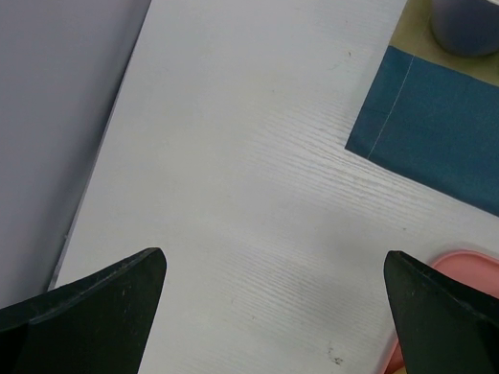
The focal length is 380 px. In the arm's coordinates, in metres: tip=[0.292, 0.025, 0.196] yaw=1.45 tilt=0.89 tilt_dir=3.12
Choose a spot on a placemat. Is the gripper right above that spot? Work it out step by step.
Placemat: pixel (459, 126)
Where the gripper would land: (309, 233)
Offset right in the picture ≈ 0.123 m
Offset up in the picture ≈ 0.089 m
Picture right, in the arm's axes = (cos(yaw), sin(yaw)) = (cos(1.45), sin(1.45)) = (0.121, 0.993)
Picture up, in the arm's axes = (-sin(yaw), cos(yaw)) = (-0.993, 0.121)
Move = offset right × picture right + offset up × picture up = 0.123 × (0.121, 0.993) + 0.089 × (-0.993, 0.121) = (-0.073, 0.133) m
Target = tip + move = (0.292, 0.025) + (-0.073, 0.133) = (0.219, 0.158) m
Length of the move = √((-0.073)² + 0.133²) = 0.152 m
Lined up (within 0.02 m)? 0.152 ≥ 0.02, so no
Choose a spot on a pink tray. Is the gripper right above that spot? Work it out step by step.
Pink tray: pixel (487, 274)
Where the gripper would land: (309, 233)
Offset right in the picture ≈ 0.147 m
Offset up in the picture ≈ -0.033 m
Picture right, in the arm's axes = (cos(yaw), sin(yaw)) = (cos(1.45), sin(1.45)) = (0.121, 0.993)
Picture up, in the arm's axes = (-sin(yaw), cos(yaw)) = (-0.993, 0.121)
Move = offset right × picture right + offset up × picture up = 0.147 × (0.121, 0.993) + (-0.033) × (-0.993, 0.121) = (0.051, 0.142) m
Target = tip + move = (0.292, 0.025) + (0.051, 0.142) = (0.343, 0.167) m
Length of the move = √(0.051² + 0.142²) = 0.151 m
Lined up (within 0.02 m)? 0.151 ≥ 0.02, so no
